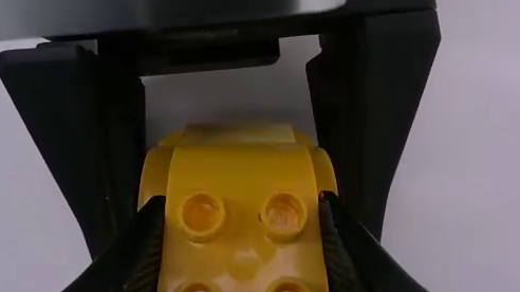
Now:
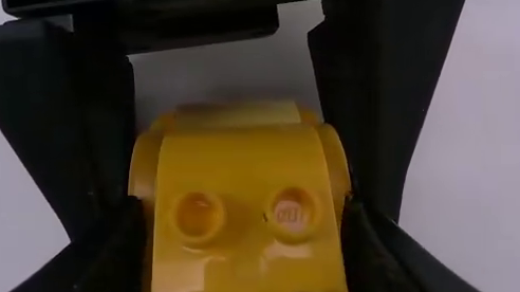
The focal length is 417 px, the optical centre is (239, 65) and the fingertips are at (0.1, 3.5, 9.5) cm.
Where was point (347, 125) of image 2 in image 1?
[336, 146]
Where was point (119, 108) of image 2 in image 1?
[135, 121]
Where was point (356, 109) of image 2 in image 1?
[344, 132]
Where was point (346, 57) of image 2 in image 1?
[336, 85]
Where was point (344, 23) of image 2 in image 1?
[336, 57]
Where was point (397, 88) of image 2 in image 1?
[379, 114]
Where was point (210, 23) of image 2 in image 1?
[218, 50]
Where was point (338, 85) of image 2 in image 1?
[330, 110]
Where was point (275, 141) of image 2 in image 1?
[271, 158]
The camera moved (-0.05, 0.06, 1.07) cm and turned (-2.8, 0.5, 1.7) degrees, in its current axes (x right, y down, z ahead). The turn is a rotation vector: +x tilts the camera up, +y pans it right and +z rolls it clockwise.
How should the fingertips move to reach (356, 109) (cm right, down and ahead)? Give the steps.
Match in image 1: (344, 132)
Lens distortion: small
Without the rotation = (344, 132) rotated by (2.8, -0.5, -1.7) degrees = (341, 108)
Disparity in x = 341 - 356 = -15 px
Pixels from centre = 341 - 239 = 102 px
Depth = (focal length × move right - pixels from centre × move ahead) / disparity = (417 × (-0.05) - 102 × 1.07) / (-15) = (-20.85 - 109.14) / (-15) = -129.99 / (-15) = 8.7 cm
Right of the camera = (x - centre x) × depth / focal length = (356 - 239) × 8.7 / 417 = 2.4 cm
Down from the camera = (y - centre y) × depth / focal length = (109 - 65) × 8.7 / 417 = 0.9 cm
Offset = (right, down, depth) - fingertips = (2.4, 0.9, 8.7) - (0.1, 3.5, 9.5) = (2.3, -2.6, -0.8) cm
Is that point where the fingertips would close? no
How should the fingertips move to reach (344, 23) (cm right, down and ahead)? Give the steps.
Match in image 1: (336, 57)
Lens distortion: small
Without the rotation = (336, 57) rotated by (2.8, -0.5, -1.7) degrees = (332, 34)
Disparity in x = 332 - 344 = -12 px
Pixels from centre = 332 - 239 = 93 px
Depth = (focal length × move right - pixels from centre × move ahead) / disparity = (417 × (-0.05) - 93 × 1.07) / (-12) = (-20.85 - 99.51) / (-12) = -120.36 / (-12) = 10.0 cm
Right of the camera = (x - centre x) × depth / focal length = (344 - 239) × 10.0 / 417 = 2.5 cm
Down from the camera = (y - centre y) × depth / focal length = (23 - 65) × 10.0 / 417 = -1.0 cm
Offset = (right, down, depth) - fingertips = (2.5, -1.0, 10.0) - (0.1, 3.5, 9.5) = (2.4, -4.5, 0.5) cm
Is that point where the fingertips would close? no
